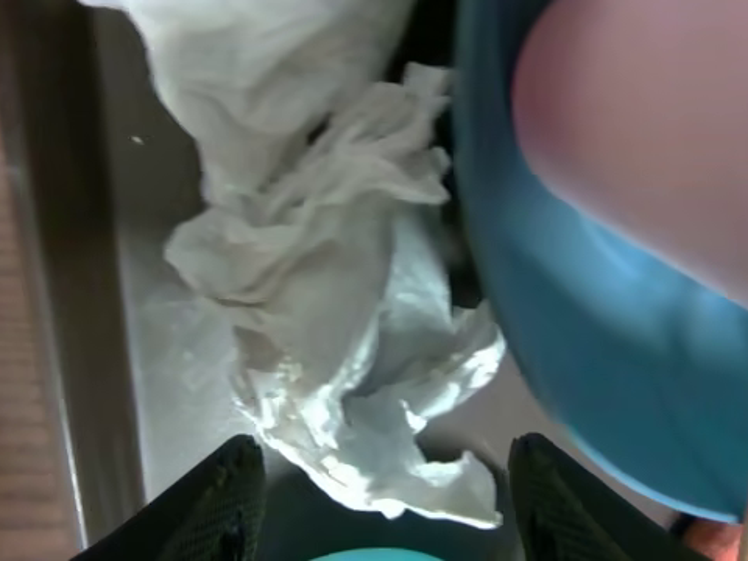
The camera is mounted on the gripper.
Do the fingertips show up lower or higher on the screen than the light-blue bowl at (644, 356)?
lower
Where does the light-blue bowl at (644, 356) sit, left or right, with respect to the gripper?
right
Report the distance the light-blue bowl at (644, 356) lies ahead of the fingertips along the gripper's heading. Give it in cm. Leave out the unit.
5.3
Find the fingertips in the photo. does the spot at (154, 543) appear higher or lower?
lower
